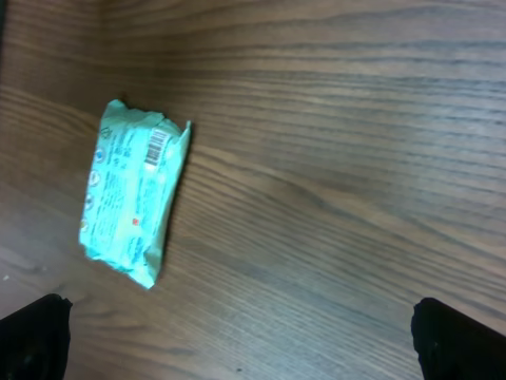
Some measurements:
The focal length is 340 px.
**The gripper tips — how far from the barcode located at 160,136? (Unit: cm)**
17.8

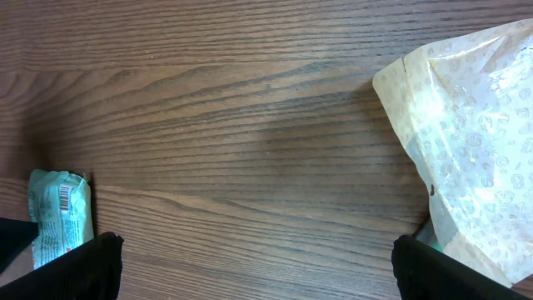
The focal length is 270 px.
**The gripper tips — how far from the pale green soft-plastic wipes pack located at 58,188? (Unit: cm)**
27.9

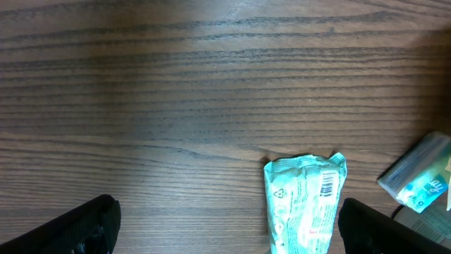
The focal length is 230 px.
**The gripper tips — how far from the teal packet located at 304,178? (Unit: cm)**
12.7

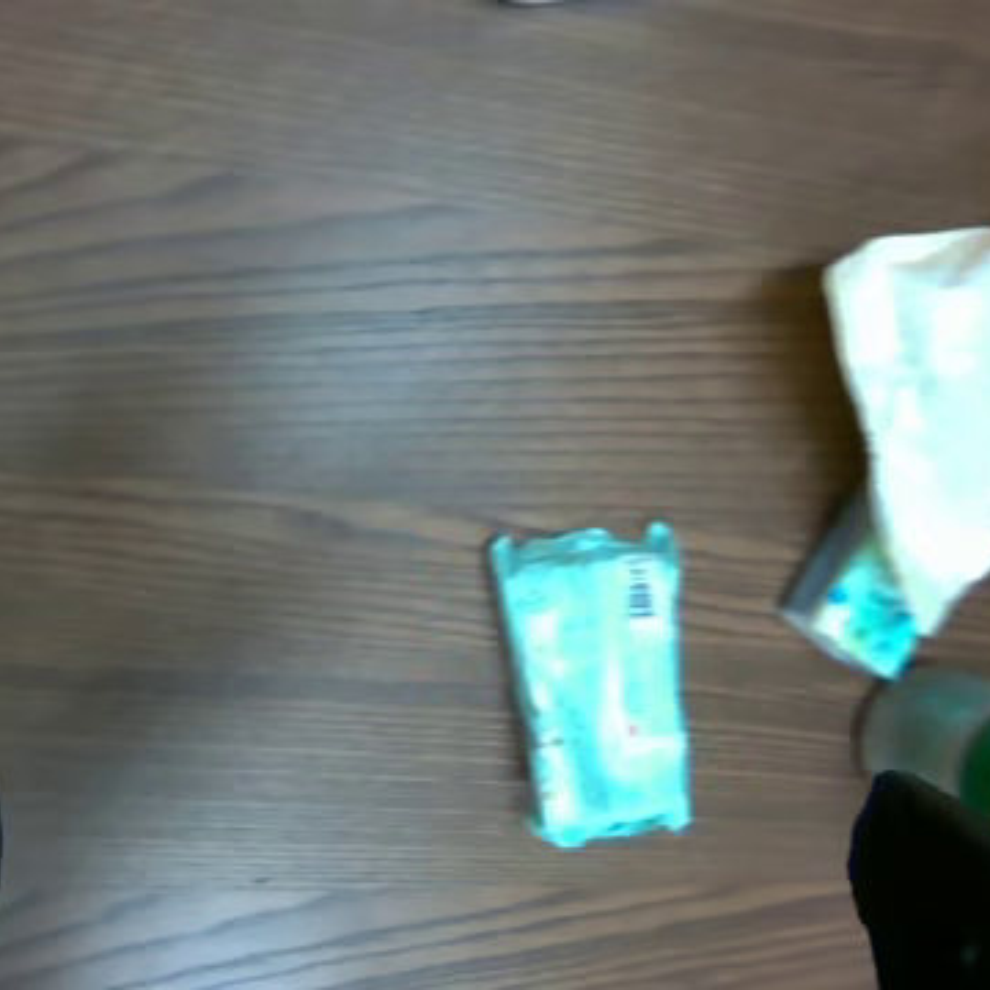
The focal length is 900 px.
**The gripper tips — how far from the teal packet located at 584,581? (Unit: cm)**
26.9

